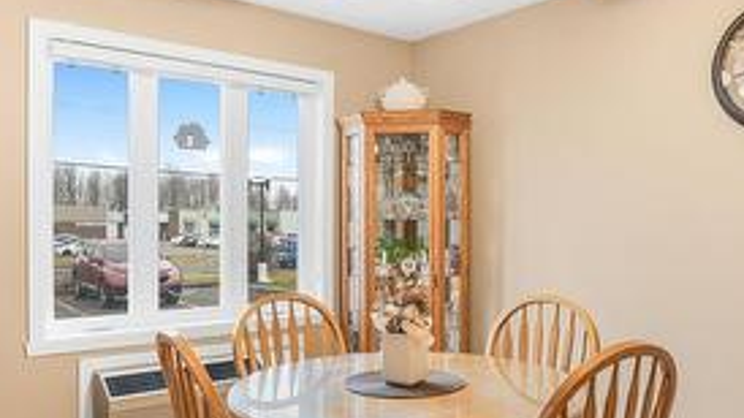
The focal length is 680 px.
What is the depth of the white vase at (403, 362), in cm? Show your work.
Opposite edges: (405, 333), (405, 386)
Actual size: about 16.9 cm
Apparent size = 386 - 333 = 53 px
Distance = focal length * actual size / apparent size = 680 * 16.9 / 53 = 216.8 cm
